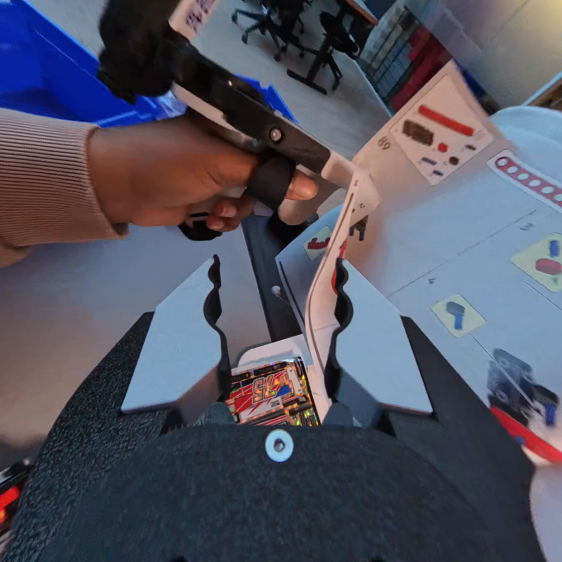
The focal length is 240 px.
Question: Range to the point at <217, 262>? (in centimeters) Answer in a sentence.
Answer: The camera sees the point at <217, 262> at a depth of 13.6 cm.

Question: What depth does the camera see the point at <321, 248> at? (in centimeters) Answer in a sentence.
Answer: The estimated depth of the point at <321, 248> from the camera is 22.8 cm.

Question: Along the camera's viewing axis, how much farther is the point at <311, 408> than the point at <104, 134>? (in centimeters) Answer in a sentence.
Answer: Measured from the camera, the point at <311, 408> sits behind the point at <104, 134> by 19.2 cm.

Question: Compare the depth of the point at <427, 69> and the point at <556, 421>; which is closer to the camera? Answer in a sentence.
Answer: Out of the point at <427, 69> and the point at <556, 421>, closest to the camera is the point at <556, 421>.

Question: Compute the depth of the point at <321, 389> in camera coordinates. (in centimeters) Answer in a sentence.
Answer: The distance from the camera to the point at <321, 389> is 35.0 cm.

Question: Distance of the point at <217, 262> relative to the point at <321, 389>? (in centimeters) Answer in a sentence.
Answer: The vector from the point at <321, 389> to the point at <217, 262> has a length of 29.1 cm.

